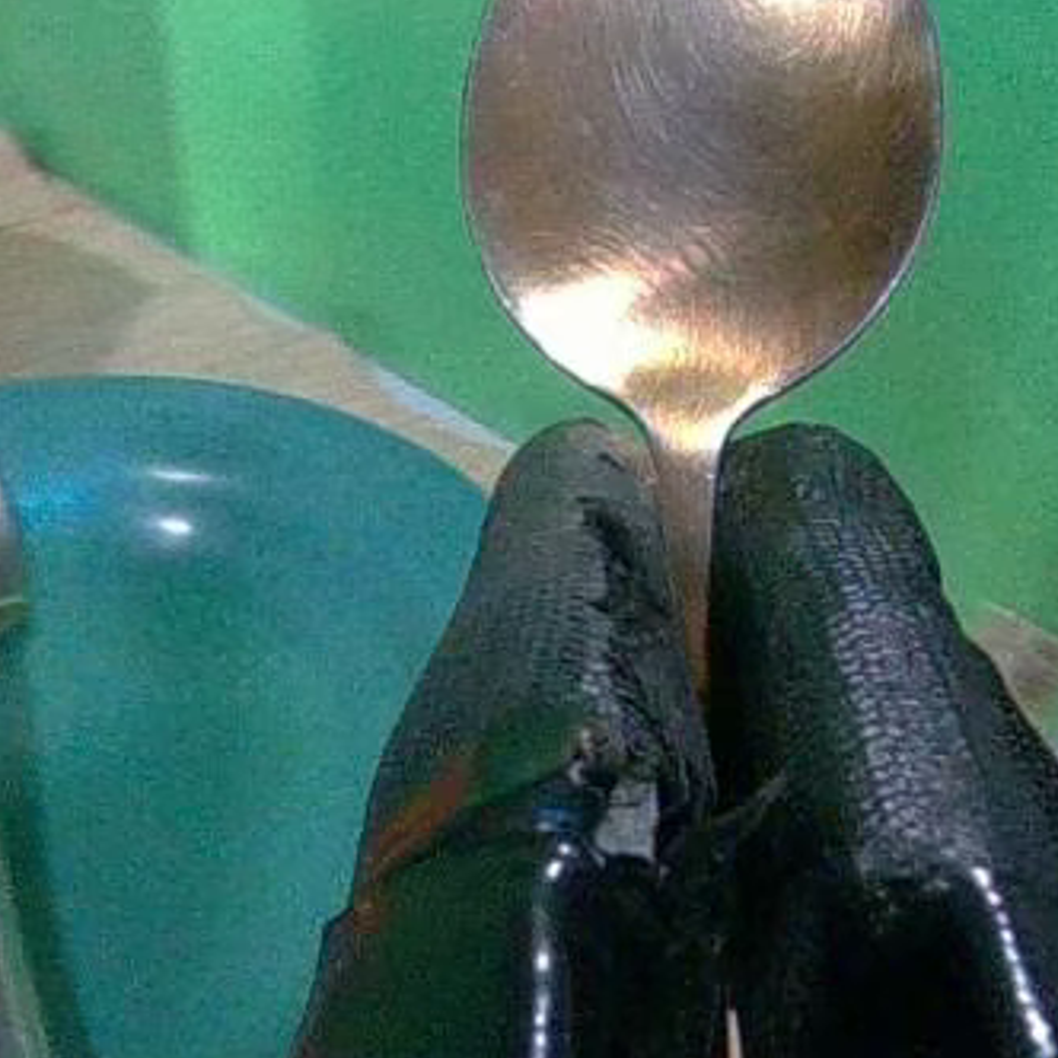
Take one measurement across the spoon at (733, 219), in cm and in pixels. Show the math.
Real size ~ 4.1 cm
Endpoints: (470, 84), (886, 298)
Size in the image = sqrt((886 - 470)**2 + (298 - 84)**2) = 468 px
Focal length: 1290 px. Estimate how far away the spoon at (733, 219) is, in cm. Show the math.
Depth = focal length * real size / size in the image = 1290 * 4.1 / 468 = 11.3 cm
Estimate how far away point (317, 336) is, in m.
0.392
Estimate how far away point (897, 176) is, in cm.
10.7
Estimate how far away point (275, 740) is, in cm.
24.4
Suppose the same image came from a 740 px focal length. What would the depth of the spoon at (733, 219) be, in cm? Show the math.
Depth = focal length * real size / size in the image = 740 * 4.1 / 468 = 6.5 cm
